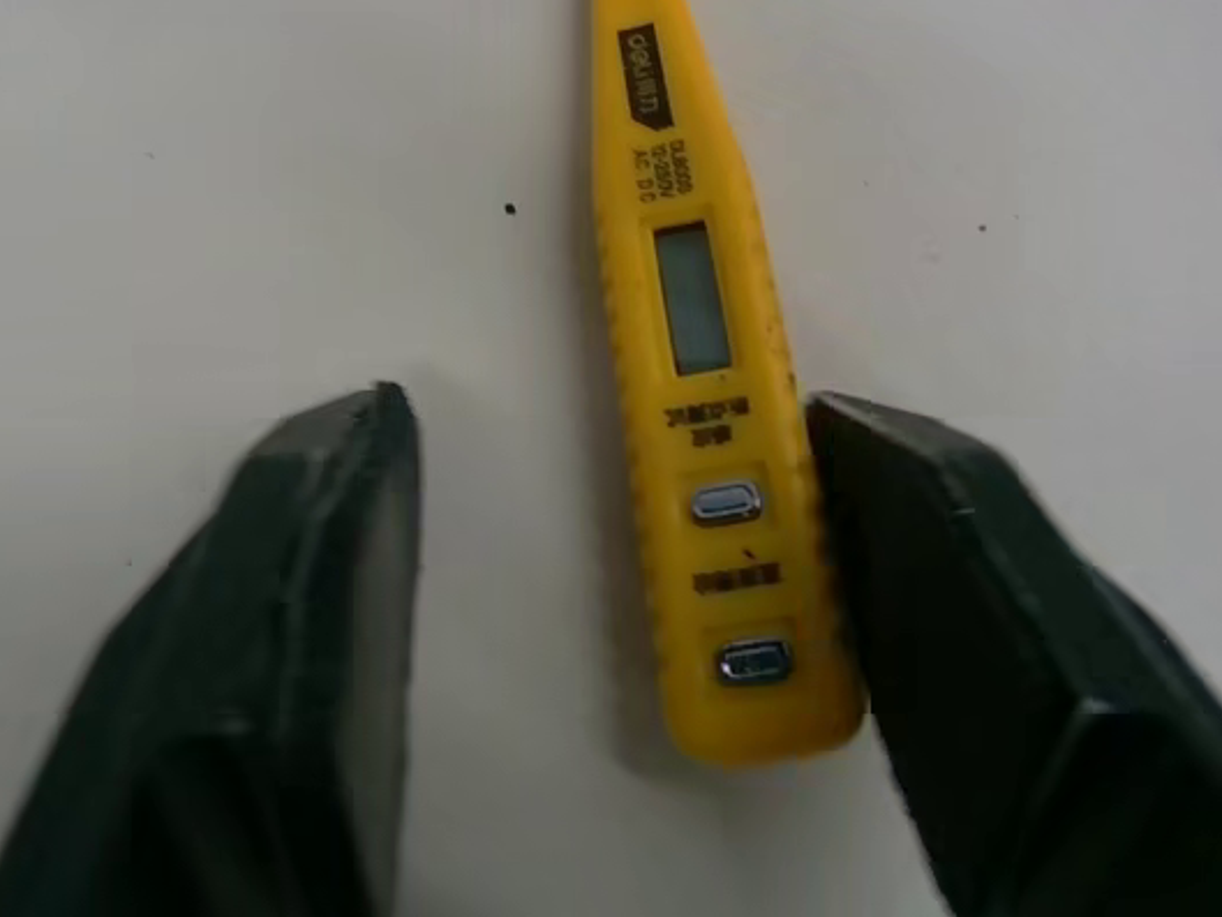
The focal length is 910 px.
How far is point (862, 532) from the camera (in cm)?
8.9
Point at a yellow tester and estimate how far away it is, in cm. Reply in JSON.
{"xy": [763, 687], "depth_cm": 8.2}
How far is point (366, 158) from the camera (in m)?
0.11
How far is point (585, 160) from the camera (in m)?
0.11
